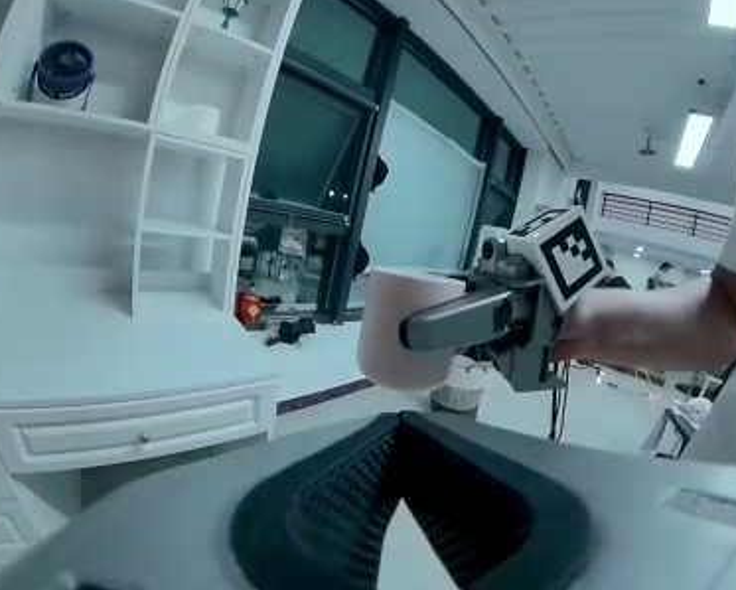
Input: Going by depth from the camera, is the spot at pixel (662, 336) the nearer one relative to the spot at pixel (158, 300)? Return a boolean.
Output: true
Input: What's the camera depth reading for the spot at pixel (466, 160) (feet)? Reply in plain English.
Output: The spot at pixel (466, 160) is at a depth of 8.8 feet.
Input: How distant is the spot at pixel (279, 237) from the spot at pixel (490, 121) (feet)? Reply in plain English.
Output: In the real scene, the spot at pixel (490, 121) and the spot at pixel (279, 237) are separated by 8.7 feet, point to point.
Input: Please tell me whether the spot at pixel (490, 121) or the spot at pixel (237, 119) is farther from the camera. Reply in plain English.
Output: Between the spot at pixel (490, 121) and the spot at pixel (237, 119), the object deeper in the scene is the spot at pixel (490, 121).
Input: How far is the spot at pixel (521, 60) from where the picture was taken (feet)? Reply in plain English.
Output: The spot at pixel (521, 60) lies at roughly 6.5 feet from the camera.
